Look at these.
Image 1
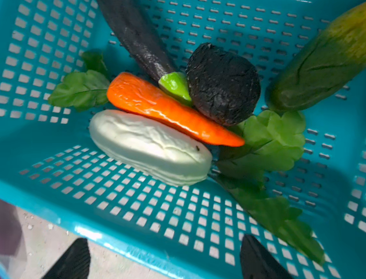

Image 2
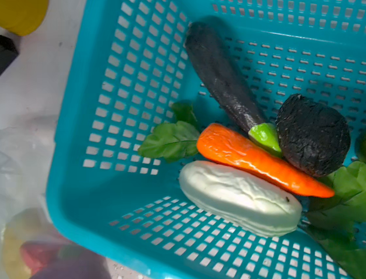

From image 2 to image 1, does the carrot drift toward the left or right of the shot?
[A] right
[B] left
B
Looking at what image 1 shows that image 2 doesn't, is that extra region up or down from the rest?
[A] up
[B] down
B
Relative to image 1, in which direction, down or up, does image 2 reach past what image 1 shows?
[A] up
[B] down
A
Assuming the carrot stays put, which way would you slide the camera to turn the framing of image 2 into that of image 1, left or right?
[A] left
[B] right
B
